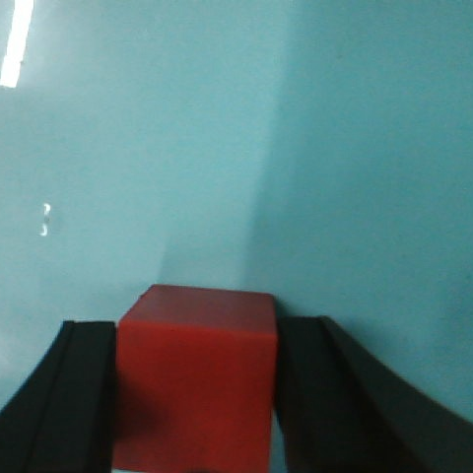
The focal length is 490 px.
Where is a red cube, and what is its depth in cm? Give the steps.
Pixel: (195, 366)
Opposite edges: (117, 377), (273, 384)
Apparent span = √((273 - 117)² + (384 - 377)²) = 156 px
Physical span ≈ 3.2 cm
Distance from the camera = focal length · physical span / apparent span = 490 · 3.2 / 156 = 10.1 cm
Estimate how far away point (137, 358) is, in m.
0.10
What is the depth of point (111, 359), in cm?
10.1
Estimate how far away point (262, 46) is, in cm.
13.9
